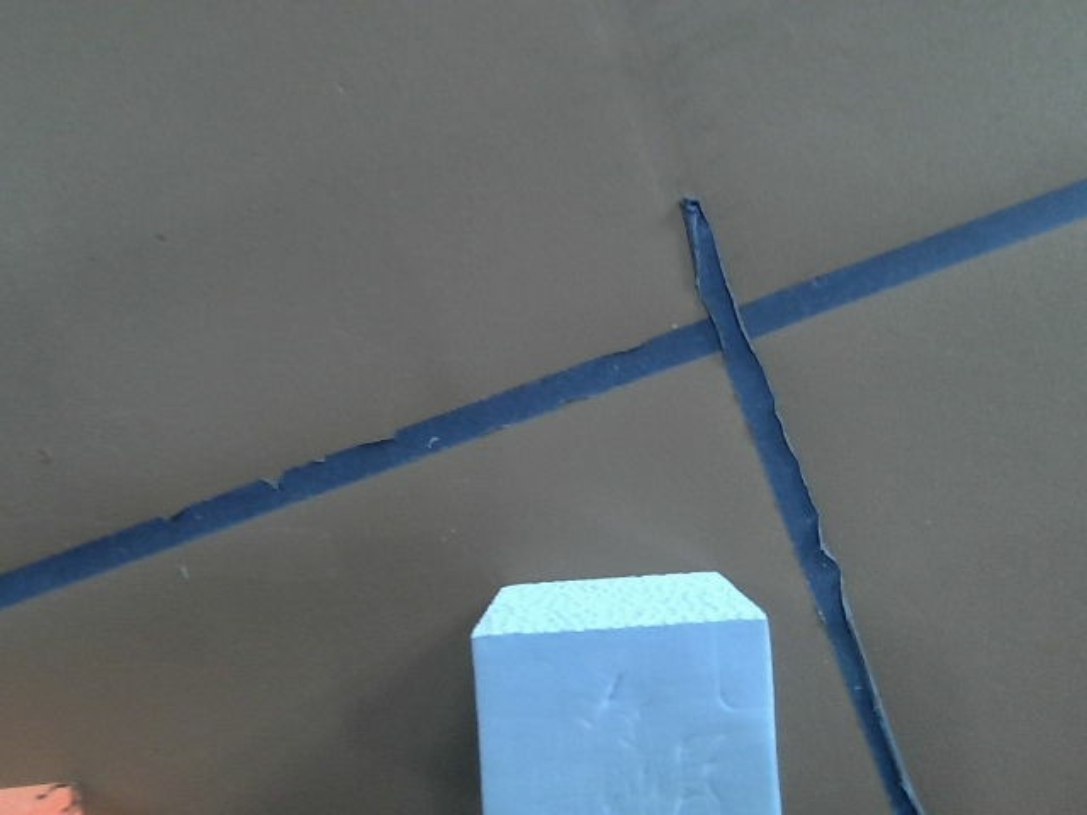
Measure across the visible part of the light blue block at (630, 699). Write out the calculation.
Actual size ≈ 5.7 cm
Endpoints: (478, 709), (771, 691)
Size in the image = √((771 - 478)² + (709 - 691)²) = 294 px
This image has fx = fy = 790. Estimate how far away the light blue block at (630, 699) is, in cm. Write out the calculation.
Distance = focal length × actual size / size in the image = 790 × 5.7 / 294 = 15.3 cm
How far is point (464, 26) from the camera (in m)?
0.223
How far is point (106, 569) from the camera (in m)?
0.223
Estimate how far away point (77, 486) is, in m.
0.224
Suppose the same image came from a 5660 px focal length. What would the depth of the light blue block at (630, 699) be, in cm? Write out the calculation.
Distance = focal length × actual size / size in the image = 5660 × 5.7 / 294 = 109.7 cm
